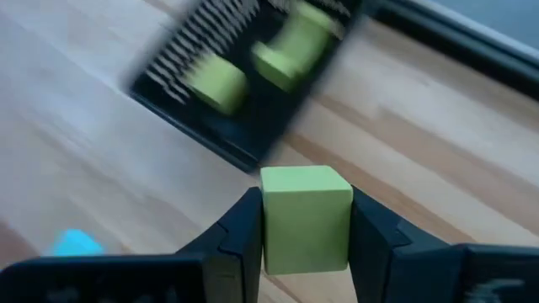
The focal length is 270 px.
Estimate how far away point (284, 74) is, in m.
0.21
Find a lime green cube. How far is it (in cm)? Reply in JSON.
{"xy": [216, 79], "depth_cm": 20.4}
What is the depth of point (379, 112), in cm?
22.7
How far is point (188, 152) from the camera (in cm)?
22.6
